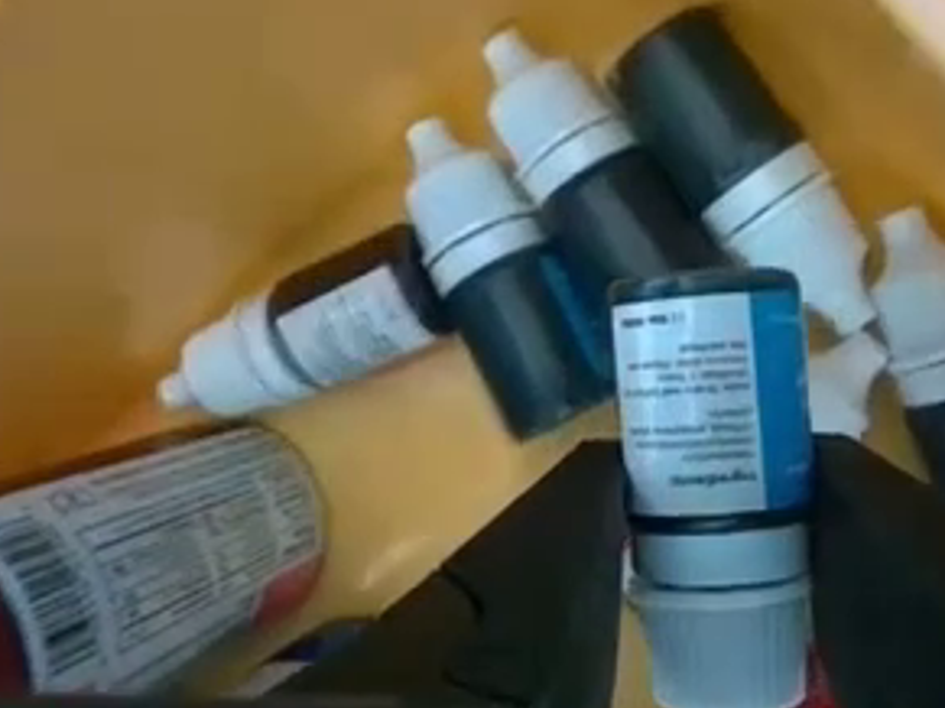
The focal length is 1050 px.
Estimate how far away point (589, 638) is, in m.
0.08
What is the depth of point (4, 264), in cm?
12.6
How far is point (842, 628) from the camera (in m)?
0.09
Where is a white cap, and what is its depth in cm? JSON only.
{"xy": [729, 634], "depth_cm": 9.6}
